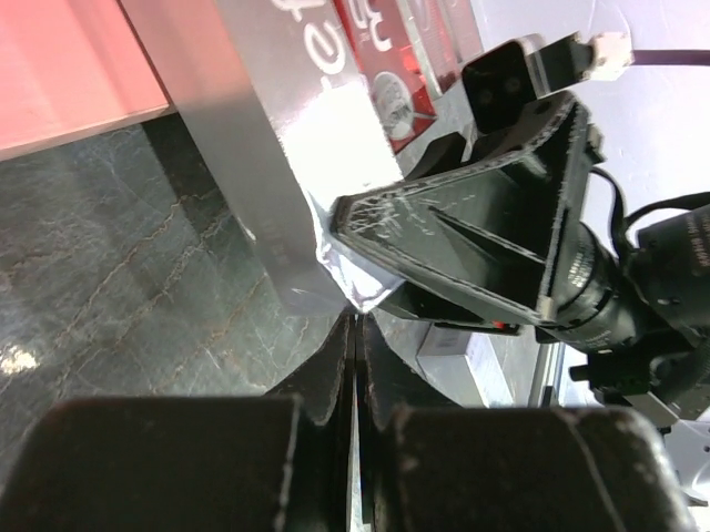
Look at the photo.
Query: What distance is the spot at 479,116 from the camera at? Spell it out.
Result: Twenty-five centimetres
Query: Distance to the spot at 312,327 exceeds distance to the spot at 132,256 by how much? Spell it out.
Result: Seven centimetres
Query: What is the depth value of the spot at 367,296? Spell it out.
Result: Fourteen centimetres
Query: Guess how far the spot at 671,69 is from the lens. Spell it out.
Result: Fifty-three centimetres
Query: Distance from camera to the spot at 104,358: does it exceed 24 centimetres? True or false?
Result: False
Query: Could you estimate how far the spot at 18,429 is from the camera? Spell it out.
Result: Twelve centimetres
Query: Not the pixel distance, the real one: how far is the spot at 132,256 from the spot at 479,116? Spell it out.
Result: Twenty centimetres
